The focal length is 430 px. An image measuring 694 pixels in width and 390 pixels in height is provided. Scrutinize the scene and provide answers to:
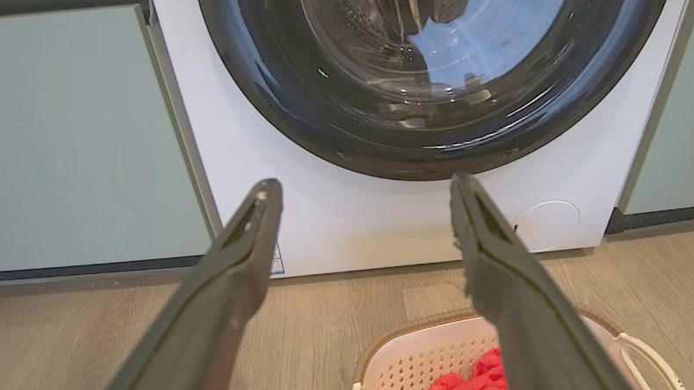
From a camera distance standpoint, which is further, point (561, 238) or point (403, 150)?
point (561, 238)

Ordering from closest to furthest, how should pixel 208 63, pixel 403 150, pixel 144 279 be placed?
1. pixel 208 63
2. pixel 403 150
3. pixel 144 279

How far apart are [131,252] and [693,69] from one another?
0.846m

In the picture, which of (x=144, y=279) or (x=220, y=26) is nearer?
(x=220, y=26)

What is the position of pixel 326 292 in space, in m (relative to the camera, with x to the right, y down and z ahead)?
(-0.031, 0.155, 0.724)

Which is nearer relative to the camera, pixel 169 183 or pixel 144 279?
pixel 169 183

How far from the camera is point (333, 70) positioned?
49.4cm

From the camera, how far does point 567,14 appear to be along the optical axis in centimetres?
43.1

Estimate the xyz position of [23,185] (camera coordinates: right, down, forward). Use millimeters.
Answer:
(-431, -13, 592)

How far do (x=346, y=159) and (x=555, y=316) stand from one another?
471 millimetres

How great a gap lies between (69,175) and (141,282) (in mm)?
265

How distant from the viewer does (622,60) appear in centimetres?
44.2

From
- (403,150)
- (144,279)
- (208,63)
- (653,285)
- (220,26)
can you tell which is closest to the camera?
(220,26)

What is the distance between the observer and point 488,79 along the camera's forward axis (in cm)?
49.2

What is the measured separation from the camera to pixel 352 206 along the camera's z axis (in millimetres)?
623

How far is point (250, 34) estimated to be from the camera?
1.430 ft

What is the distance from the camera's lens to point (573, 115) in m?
0.484

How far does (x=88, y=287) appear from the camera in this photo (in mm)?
783

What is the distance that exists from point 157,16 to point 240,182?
0.231m

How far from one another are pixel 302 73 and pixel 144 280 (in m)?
0.511

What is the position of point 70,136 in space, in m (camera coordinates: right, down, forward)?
(-0.343, -0.074, 0.543)

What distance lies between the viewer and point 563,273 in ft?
2.327

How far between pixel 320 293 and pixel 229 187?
24.3 centimetres
